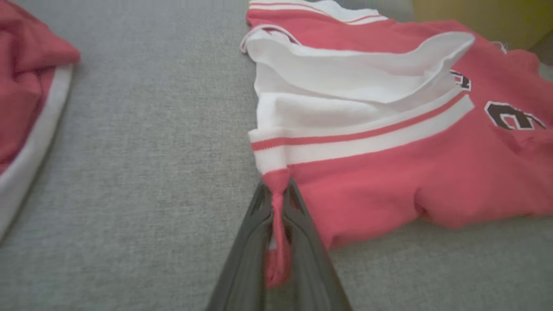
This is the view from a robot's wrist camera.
Say which is nearer to the lens: the point at column 242, row 237 or the point at column 315, row 192.
the point at column 242, row 237

Measure the jersey @ column 389, row 181 to the point at column 407, row 98, straight line. Use centimeters.
5.5cm

Tell me which of the point at column 238, row 46 and the point at column 278, row 76 sits nearer to the lens.
the point at column 278, row 76

Depth reading at the jersey @ column 389, row 181 in centimeters?
10.0cm

Can you tell how much farther the camera is from the point at column 232, row 61 than from the point at column 407, row 98 in centimeters?
3.0cm

distance the point at column 494, row 233 and the point at column 315, row 192
Use centimeters.
11.4cm

